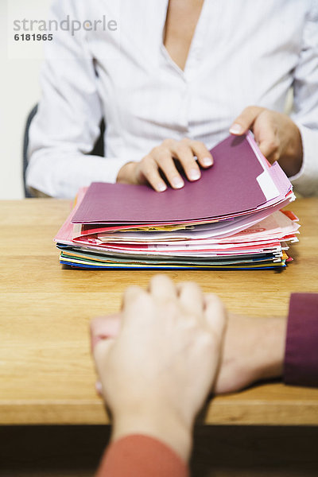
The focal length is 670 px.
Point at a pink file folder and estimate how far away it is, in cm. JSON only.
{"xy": [196, 195], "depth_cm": 87.9}
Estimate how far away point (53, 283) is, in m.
0.82
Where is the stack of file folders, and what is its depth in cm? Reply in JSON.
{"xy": [188, 219], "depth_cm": 80.4}
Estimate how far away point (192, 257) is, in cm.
84.1
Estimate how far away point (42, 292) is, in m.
0.80
